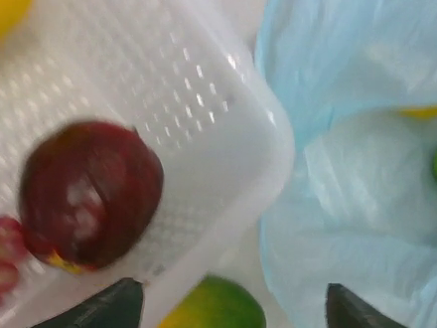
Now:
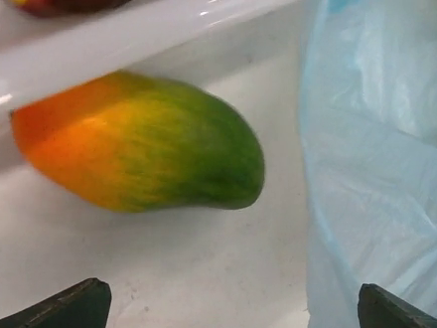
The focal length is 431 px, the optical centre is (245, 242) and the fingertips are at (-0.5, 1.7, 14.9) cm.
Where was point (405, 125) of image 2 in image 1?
[369, 210]
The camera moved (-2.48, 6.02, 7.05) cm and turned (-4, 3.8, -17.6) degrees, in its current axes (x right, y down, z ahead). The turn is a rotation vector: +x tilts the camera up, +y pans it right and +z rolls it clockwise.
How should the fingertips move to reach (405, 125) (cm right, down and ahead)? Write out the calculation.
In image 1: (369, 210)
Lens distortion: small
Corrected for the turn = (369, 210) rotated by (4, -3.8, 17.6) degrees = (348, 215)
Disparity in y = 215 - 125 = 90 px
Pixels from centre = 215 - 242 = -27 px
Depth = (focal length × move down - pixels from centre × move ahead) / disparity = (431 × 6.02 - (-27) × 7.05) / 90 = (2594.62 - (-190.35)) / 90 = 2784.97 / 90 = 30.9 cm
Right of the camera = (x - centre x) × depth / focal length = (405 - 245) × 30.9 / 431 = 11.5 cm
Down from the camera = (y - centre y) × depth / focal length = (125 - 242) × 30.9 / 431 = -8.4 cm
Offset = (right, down, depth) - fingertips = (11.5, -8.4, 30.9) - (-0.5, 1.7, 14.9) = (12.0, -10.1, 16.0) cm
Between the fingers? no
